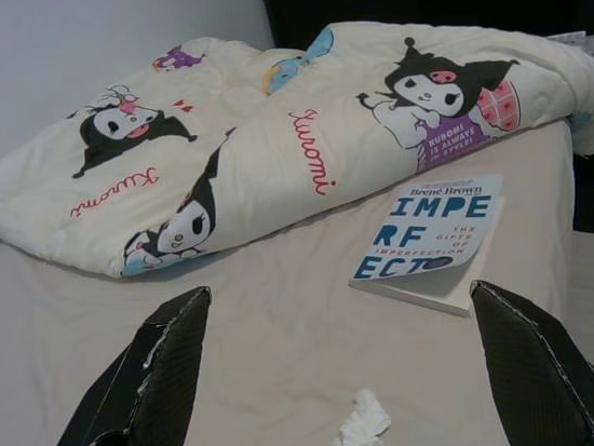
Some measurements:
1. Range to the small crumpled white tissue at x=362, y=430?
1. 75.2 cm
2. 39.8 cm
2
2. is the spot at x=251, y=83 more distant from the lens than the spot at x=129, y=184
1. Yes
2. No
1
3. Depth to the spot at x=569, y=175, please.
1. 209.8 cm
2. 117.7 cm
3. 374.1 cm
4. 66.0 cm
4
4. Answer this for the image: the spot at x=108, y=0 closer to the camera than the spot at x=390, y=254?
1. No
2. Yes
1
